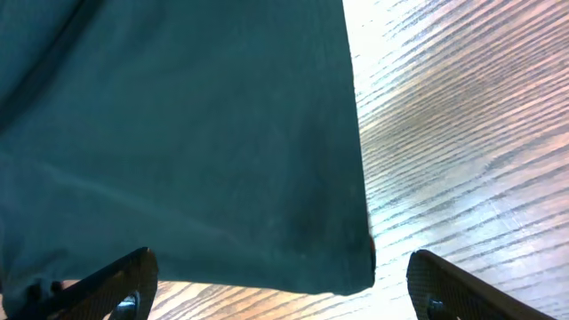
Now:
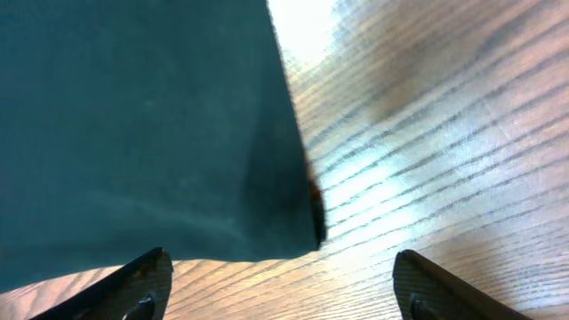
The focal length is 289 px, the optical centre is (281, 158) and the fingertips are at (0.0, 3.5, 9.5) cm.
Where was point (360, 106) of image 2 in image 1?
[402, 194]
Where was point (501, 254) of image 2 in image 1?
out of view
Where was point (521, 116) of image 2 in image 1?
[516, 214]
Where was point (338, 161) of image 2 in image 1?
[383, 231]
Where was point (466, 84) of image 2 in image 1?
[477, 188]
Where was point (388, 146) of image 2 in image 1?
[420, 224]
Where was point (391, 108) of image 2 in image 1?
[424, 198]
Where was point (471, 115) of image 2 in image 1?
[481, 209]
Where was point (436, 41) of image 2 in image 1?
[456, 160]
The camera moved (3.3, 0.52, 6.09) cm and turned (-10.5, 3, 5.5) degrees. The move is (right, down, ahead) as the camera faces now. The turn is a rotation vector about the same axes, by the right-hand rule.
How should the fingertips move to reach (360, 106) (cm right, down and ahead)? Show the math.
In image 1: (402, 194)
Lens distortion: small
Without the rotation = (402, 194) rotated by (10.5, -3, -5.5) degrees = (385, 130)
Disparity in x = 385 - 360 = 25 px
Pixels from centre = 385 - 281 = 104 px
Depth = (focal length * move right - pixels from centre * move ahead) / disparity = (289 * 3.3 - 104 * 6.09) / 25 = (953.7 - 633.36) / 25 = 320.34 / 25 = 12.8 cm
Right of the camera = (x - centre x) * depth / focal length = (360 - 281) * 12.8 / 289 = 3.5 cm
Down from the camera = (y - centre y) * depth / focal length = (106 - 158) * 12.8 / 289 = -2.3 cm
Offset = (right, down, depth) - fingertips = (3.5, -2.3, 12.8) - (0.0, 3.5, 9.5) = (3.5, -5.8, 3.3) cm
If I closed now, would that point be between the fingertips? no
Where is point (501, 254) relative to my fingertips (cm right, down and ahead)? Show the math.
In image 1: out of view, so can't triangulate
Depth: about 14.9 cm
Right of the camera: about 11.5 cm
Down from the camera: about 5.0 cm
Offset = (right, down, depth) - fingertips = (11.5, 5.0, 14.9) - (0.0, 3.5, 9.5) = (11.5, 1.5, 5.4) cm
If I closed now, would that point be between the fingertips? no
